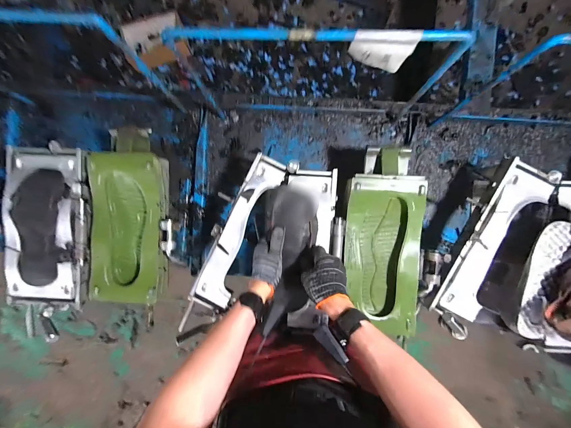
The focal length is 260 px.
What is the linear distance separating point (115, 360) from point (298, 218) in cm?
172.3

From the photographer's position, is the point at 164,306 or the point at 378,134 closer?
the point at 378,134

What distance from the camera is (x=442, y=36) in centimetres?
39.9

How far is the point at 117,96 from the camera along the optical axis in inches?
31.44

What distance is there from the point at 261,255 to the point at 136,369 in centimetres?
165.2

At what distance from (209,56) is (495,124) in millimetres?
1458

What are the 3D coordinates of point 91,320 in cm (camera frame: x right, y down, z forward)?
(-115.0, 63.3, 151.9)

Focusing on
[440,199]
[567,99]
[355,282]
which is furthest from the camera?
[567,99]

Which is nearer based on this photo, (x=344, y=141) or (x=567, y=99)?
(x=344, y=141)

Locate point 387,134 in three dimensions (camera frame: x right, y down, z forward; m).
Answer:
(0.294, -0.228, 0.740)

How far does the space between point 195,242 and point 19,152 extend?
0.489m

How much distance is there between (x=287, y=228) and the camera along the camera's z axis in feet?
1.916

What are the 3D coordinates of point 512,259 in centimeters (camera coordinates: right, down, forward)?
(63.3, 12.6, 71.4)

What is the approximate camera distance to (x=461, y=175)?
2.428 ft

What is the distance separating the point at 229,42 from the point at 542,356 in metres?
2.528

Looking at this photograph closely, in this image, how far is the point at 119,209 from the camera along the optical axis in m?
0.670

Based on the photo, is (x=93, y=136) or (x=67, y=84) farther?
(x=67, y=84)

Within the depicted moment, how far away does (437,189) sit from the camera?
743mm

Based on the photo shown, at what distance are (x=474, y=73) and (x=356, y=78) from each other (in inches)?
28.13

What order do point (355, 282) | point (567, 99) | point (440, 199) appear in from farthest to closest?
point (567, 99), point (440, 199), point (355, 282)

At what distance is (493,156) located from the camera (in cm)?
74.0

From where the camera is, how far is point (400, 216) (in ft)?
1.957

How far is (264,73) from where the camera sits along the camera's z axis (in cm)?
149.7
